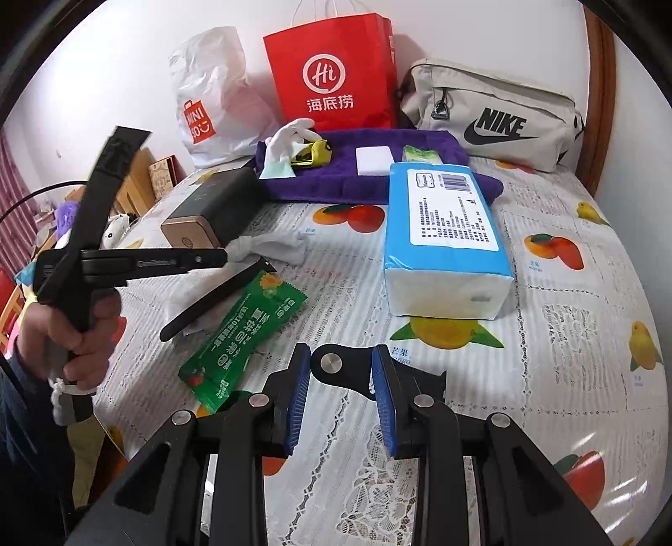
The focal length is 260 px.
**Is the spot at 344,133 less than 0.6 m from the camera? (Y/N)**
Y

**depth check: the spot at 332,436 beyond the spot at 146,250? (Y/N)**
Y

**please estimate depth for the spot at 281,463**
0.135 m

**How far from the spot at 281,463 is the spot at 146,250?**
0.157 m

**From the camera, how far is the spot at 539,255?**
0.215 m

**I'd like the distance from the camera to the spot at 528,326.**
0.170 m

